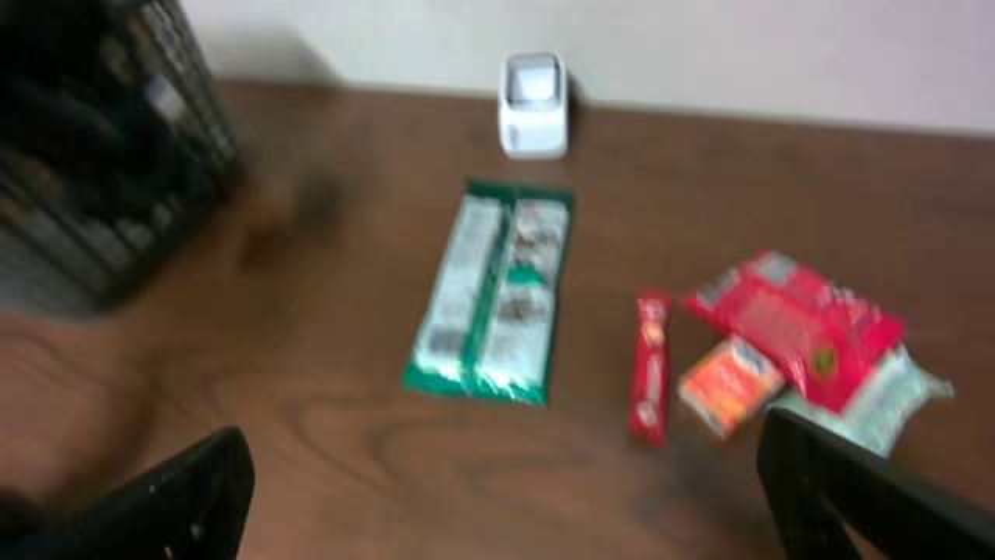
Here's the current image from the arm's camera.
1. How wide do my fingers need to spread to hold the red sachet at (824, 333)?
about 8.7 cm
2. what is distance of the red wrapper at (647, 417) to the camera
about 43.9 cm
